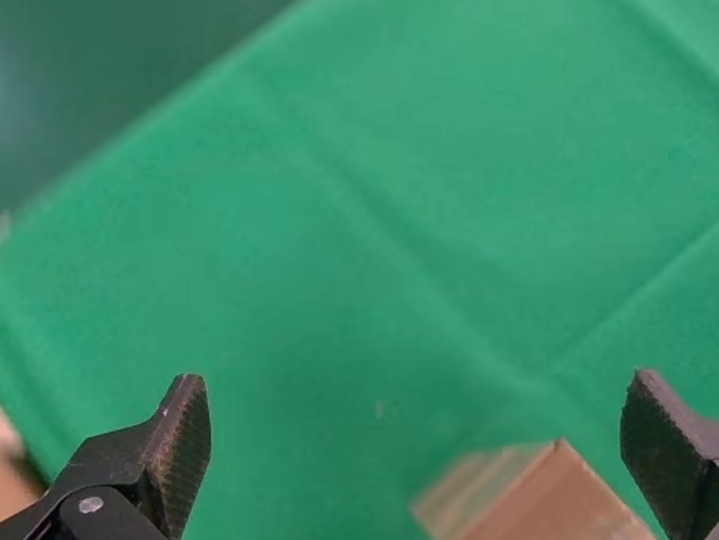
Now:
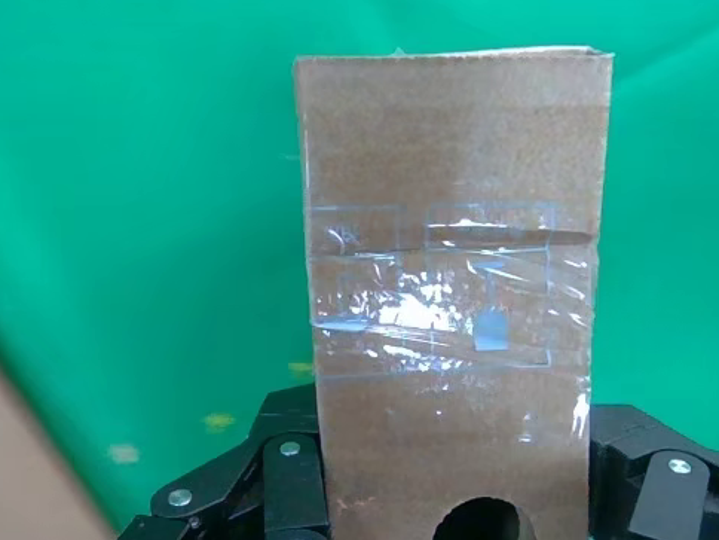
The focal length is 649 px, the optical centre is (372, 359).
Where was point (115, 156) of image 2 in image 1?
[230, 444]
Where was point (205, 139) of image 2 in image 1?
[301, 411]
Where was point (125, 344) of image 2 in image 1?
out of view
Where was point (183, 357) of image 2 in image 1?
out of view
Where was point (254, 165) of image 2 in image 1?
[346, 423]
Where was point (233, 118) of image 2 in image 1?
[321, 388]
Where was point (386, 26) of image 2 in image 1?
[429, 282]
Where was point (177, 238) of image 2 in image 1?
[293, 501]
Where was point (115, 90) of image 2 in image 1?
[222, 391]
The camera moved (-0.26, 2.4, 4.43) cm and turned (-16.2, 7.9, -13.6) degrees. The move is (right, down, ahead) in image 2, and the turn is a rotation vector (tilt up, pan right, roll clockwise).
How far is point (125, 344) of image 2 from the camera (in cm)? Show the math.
Same point in image 1: out of view, so can't triangulate
Depth ≈ 41.1 cm
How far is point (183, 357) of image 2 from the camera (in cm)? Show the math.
Same point in image 1: out of view, so can't triangulate
Depth ≈ 41.6 cm
